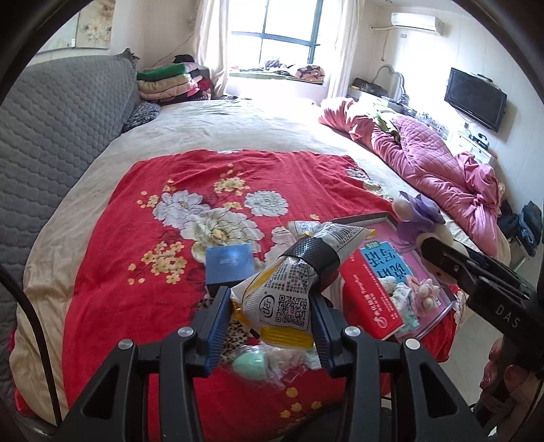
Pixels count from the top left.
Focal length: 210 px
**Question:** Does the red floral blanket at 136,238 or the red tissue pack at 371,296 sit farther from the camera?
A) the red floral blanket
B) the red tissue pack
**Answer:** A)

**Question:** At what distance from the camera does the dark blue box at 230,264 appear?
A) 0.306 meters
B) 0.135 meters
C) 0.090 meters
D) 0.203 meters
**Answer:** A)

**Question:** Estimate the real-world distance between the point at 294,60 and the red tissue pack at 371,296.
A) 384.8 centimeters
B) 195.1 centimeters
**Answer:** A)

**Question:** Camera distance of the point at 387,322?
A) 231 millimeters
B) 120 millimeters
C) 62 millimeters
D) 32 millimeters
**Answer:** A)

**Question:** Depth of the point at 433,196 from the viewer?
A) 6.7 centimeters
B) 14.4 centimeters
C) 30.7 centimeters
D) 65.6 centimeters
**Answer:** D)

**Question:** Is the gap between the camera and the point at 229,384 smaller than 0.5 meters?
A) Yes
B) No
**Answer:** A)

